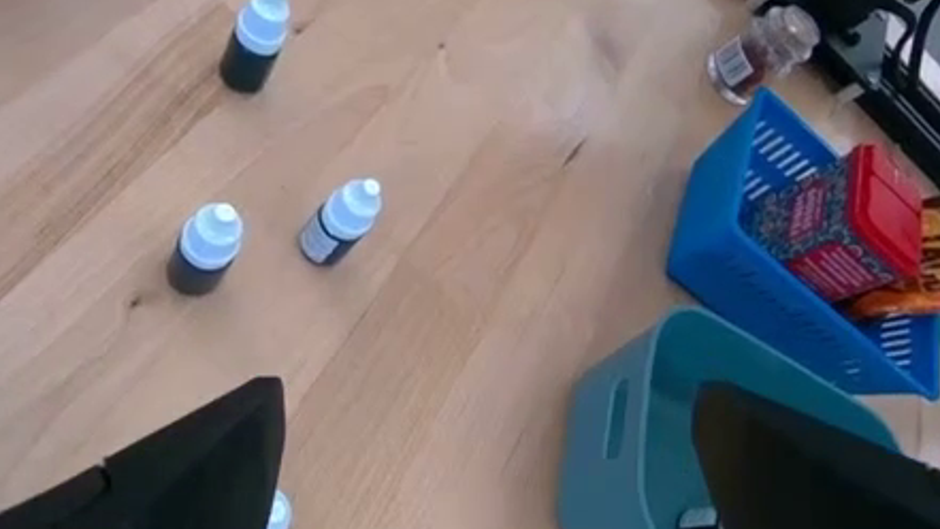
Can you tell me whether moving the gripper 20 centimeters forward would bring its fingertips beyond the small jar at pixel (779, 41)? No.
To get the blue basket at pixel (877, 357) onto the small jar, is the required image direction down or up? up
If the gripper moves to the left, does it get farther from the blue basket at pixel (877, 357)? Yes.
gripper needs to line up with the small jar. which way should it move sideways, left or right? right
